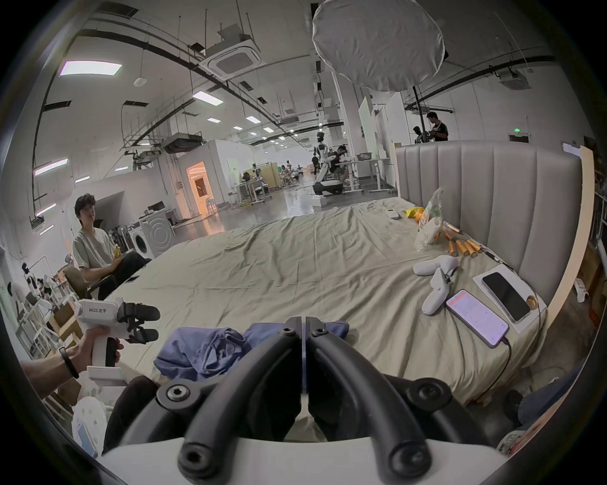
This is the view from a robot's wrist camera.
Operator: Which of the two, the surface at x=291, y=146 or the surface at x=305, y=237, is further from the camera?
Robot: The surface at x=291, y=146
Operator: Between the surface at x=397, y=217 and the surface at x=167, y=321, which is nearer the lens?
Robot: The surface at x=167, y=321
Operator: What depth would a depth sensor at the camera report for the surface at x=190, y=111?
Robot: 5243 mm
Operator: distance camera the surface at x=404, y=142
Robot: 2305 mm
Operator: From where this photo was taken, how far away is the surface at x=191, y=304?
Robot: 523 mm
